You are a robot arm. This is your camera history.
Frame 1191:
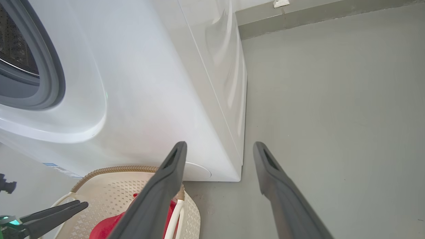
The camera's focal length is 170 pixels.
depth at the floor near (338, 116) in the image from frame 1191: 41 cm
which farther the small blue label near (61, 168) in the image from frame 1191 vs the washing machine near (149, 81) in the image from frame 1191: The small blue label
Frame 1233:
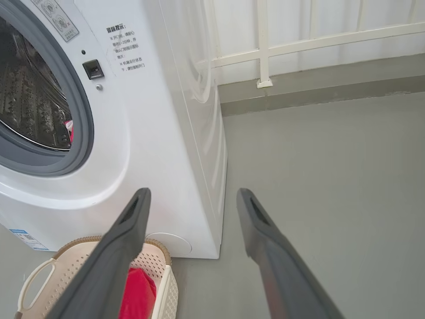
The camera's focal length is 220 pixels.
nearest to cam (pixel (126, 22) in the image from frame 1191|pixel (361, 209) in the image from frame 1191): Pixel (126, 22) in the image from frame 1191
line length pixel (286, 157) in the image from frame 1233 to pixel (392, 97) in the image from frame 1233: 55 cm
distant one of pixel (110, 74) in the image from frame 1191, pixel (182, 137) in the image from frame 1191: Pixel (182, 137) in the image from frame 1191
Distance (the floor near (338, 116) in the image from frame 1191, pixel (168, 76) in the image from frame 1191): 43 cm
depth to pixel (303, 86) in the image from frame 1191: 51 cm
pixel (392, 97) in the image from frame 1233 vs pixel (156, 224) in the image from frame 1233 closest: Pixel (156, 224) in the image from frame 1233
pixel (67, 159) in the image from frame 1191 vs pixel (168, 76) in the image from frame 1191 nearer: Pixel (168, 76) in the image from frame 1191
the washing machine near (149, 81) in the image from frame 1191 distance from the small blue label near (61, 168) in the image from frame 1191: 53 cm
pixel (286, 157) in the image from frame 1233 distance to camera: 76 cm
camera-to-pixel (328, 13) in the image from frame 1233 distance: 96 cm
